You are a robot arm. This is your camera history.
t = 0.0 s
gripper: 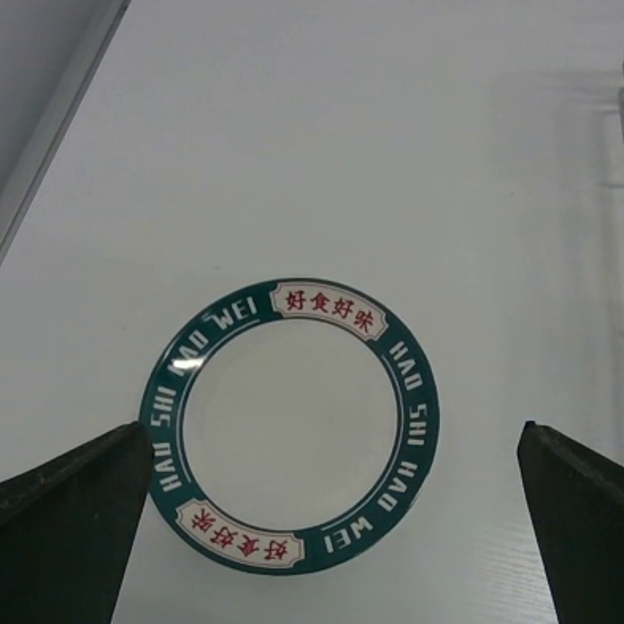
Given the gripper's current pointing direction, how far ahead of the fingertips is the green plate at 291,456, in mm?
116 mm

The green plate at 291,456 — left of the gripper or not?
yes

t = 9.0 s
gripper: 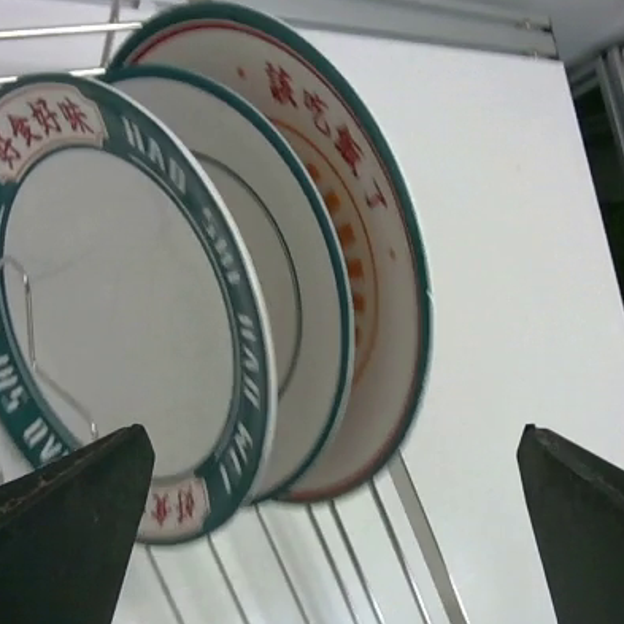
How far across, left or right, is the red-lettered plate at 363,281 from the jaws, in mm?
8 mm to the right

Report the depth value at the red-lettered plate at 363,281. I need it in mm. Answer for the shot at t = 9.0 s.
209 mm

